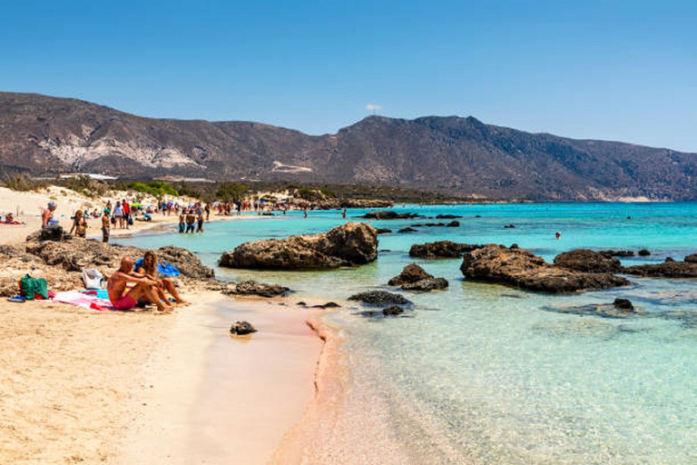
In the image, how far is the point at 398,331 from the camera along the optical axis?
885 centimetres

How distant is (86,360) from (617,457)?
522cm

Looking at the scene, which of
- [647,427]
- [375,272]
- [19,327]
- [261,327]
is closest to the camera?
[647,427]

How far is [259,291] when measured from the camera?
1204cm

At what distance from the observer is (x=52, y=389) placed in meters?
4.91

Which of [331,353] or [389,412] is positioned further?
[331,353]

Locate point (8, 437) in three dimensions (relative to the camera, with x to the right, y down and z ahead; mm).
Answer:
(-2339, 1409, 3848)

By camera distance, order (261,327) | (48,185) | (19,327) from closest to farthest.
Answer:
1. (19,327)
2. (261,327)
3. (48,185)

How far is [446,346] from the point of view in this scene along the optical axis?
26.2 feet

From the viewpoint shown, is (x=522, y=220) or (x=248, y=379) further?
(x=522, y=220)

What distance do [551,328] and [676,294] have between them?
521 centimetres

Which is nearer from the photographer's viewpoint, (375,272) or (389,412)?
(389,412)

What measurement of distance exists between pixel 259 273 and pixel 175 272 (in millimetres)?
3294

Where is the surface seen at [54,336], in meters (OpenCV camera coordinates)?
(-3.54, 1.25, 6.74)

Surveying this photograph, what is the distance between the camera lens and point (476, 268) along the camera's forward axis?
1484cm

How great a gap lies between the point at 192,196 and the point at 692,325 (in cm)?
7338

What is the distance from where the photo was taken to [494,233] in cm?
3688

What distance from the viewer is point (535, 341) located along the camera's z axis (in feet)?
27.5

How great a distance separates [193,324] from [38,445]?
486 cm

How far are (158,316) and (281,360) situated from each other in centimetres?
297

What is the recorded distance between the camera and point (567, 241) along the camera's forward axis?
100 feet

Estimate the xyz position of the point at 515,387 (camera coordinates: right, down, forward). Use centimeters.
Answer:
(188, 173, 627)

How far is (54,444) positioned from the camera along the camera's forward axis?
3.92 metres
